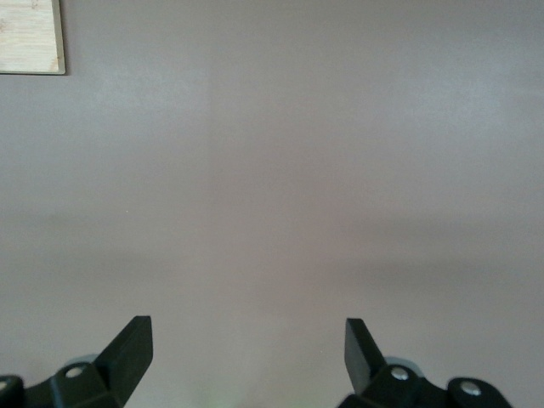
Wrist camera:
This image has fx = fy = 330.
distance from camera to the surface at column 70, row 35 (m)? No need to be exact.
Estimated at 0.51 m.
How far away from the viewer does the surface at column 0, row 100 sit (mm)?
Approximately 534 mm.
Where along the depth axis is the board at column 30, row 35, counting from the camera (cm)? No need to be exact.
51 cm.
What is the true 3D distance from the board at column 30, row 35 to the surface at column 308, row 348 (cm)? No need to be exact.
Best guess: 70 cm.
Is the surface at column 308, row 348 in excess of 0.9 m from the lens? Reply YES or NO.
NO
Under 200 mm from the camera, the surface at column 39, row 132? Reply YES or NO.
NO
